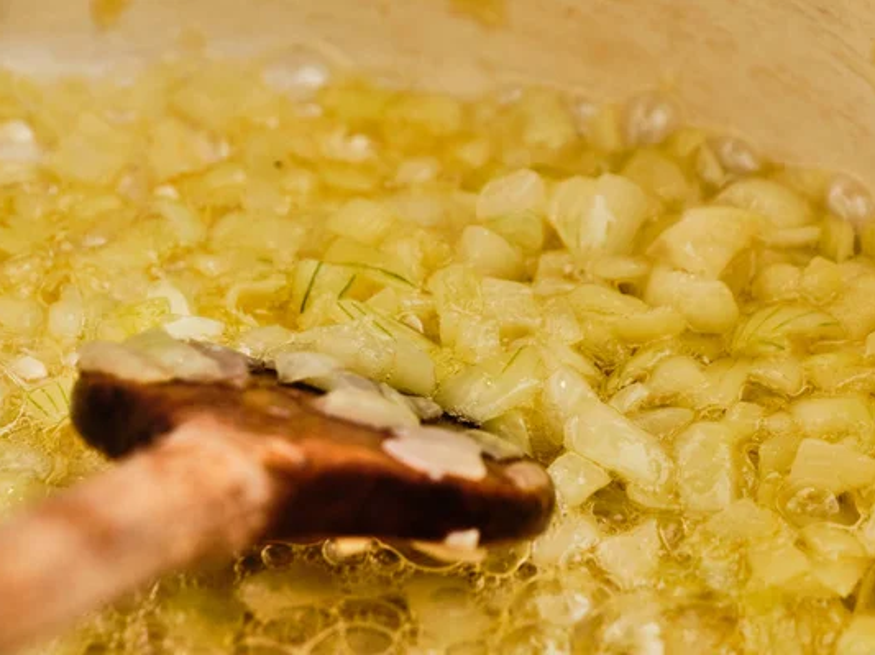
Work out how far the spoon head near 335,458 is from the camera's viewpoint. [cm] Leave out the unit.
18.1
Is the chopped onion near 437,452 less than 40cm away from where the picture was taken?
yep
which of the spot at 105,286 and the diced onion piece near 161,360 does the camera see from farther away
spot at 105,286
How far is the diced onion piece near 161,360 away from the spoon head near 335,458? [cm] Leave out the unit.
2.6
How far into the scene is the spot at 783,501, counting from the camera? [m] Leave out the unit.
0.215
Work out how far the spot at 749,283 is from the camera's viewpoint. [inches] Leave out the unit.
9.8
